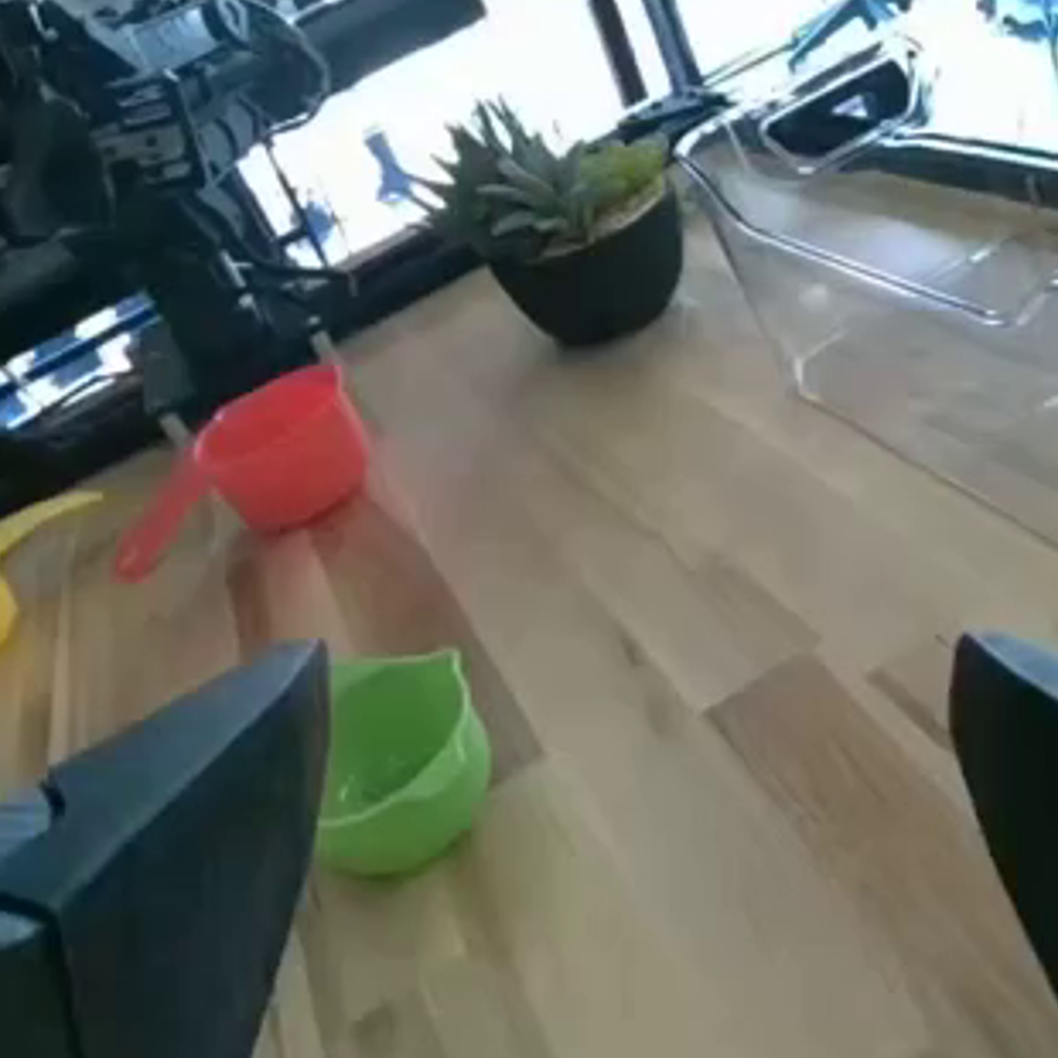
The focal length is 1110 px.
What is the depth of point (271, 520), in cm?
53.0
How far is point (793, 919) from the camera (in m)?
0.262
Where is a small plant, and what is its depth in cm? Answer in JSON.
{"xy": [530, 199], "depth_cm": 52.5}
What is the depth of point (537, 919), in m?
0.292
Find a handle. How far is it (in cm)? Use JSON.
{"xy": [179, 493], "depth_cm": 55.3}
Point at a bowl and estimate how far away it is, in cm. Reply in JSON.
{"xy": [407, 732], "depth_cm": 35.3}
